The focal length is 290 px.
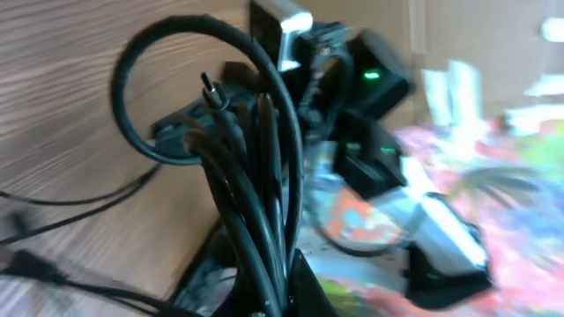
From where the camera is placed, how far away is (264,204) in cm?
7.9

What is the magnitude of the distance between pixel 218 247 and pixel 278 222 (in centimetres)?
48.8

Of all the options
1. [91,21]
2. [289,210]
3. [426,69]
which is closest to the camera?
[289,210]

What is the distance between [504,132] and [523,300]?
32.86 inches

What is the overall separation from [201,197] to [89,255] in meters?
0.231

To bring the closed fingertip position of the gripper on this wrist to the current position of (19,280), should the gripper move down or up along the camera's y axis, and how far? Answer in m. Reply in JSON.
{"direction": "down", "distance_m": 0.089}

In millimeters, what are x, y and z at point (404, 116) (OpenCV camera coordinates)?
(375, -131, 885)

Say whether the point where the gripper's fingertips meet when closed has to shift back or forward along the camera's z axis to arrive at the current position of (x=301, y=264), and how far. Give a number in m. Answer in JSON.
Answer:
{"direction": "back", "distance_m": 0.018}

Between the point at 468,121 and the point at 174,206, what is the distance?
2.736 feet

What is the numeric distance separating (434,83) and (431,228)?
594 millimetres

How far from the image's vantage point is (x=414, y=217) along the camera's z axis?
35.0 cm

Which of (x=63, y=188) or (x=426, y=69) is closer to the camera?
(x=63, y=188)

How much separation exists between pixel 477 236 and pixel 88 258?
0.505 m

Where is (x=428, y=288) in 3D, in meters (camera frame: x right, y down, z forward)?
(0.208, 0.185, 0.405)

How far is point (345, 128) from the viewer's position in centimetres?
29.5

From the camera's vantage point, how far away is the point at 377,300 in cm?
137.2

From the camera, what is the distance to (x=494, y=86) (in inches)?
30.33

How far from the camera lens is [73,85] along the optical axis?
0.347 meters

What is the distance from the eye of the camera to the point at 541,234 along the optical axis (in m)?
0.995

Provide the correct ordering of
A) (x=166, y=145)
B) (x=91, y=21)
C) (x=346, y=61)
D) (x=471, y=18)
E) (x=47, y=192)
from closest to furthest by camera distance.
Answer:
(x=166, y=145), (x=346, y=61), (x=47, y=192), (x=91, y=21), (x=471, y=18)

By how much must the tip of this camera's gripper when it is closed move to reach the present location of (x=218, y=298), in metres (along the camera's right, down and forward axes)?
(-0.122, 0.232, 0.446)

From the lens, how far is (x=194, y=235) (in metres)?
0.535

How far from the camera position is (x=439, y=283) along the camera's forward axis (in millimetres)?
398

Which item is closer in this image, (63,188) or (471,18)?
(63,188)

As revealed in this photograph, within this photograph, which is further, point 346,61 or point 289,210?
point 346,61

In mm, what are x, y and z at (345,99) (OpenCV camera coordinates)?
(59, -56, 271)

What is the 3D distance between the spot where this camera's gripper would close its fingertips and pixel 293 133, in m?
0.043
